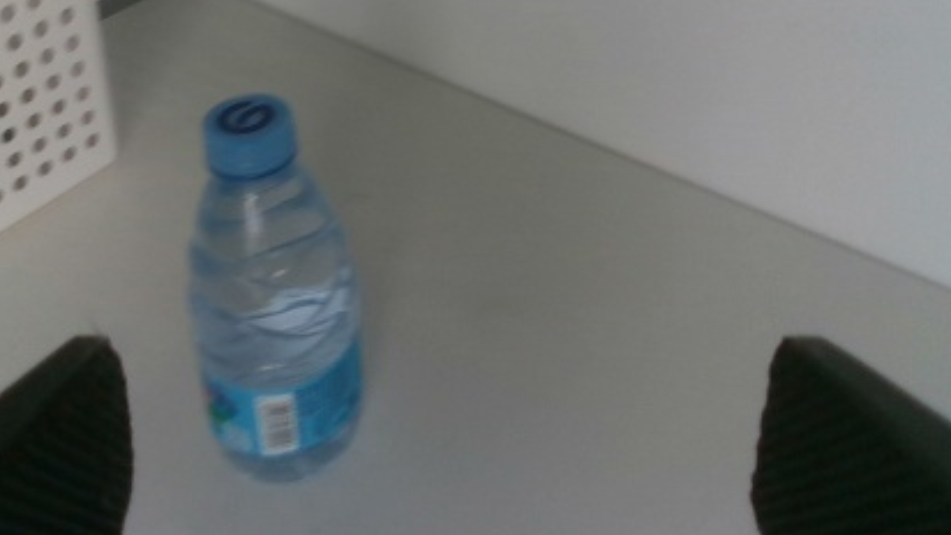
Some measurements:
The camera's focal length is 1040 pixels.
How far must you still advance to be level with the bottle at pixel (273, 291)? 0.23 m ahead.
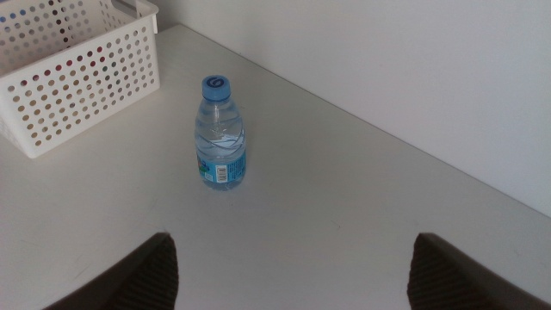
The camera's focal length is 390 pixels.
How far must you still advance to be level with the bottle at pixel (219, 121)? 0.34 m ahead.
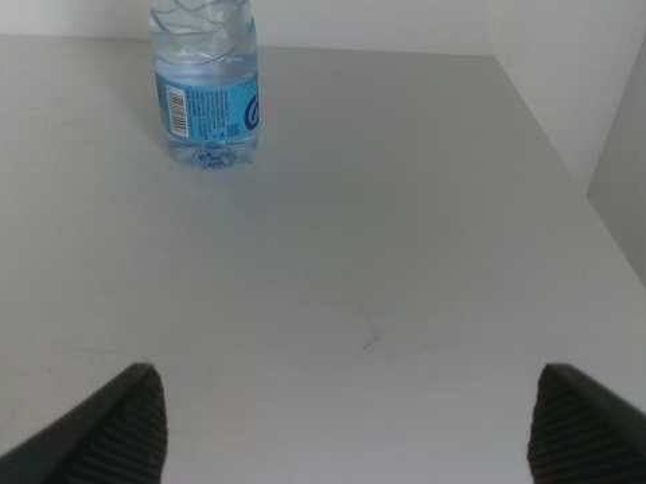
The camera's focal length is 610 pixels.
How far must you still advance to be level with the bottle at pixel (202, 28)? 0.29 m ahead.
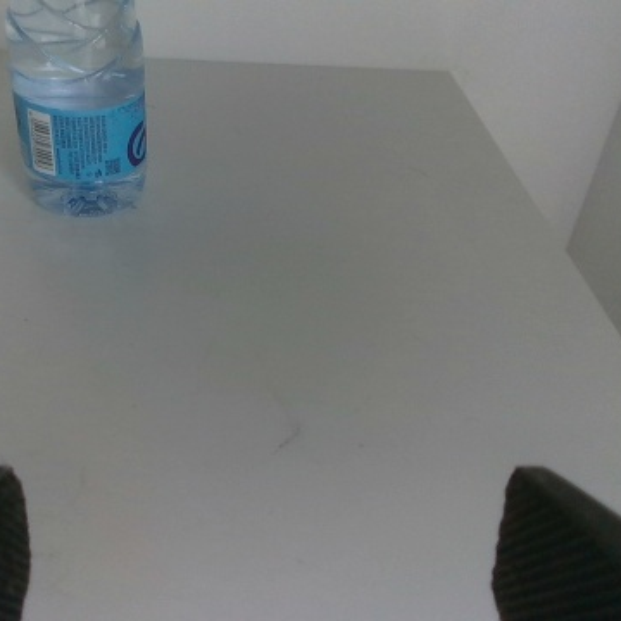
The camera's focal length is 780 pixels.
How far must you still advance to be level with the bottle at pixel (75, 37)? 0.29 m ahead.
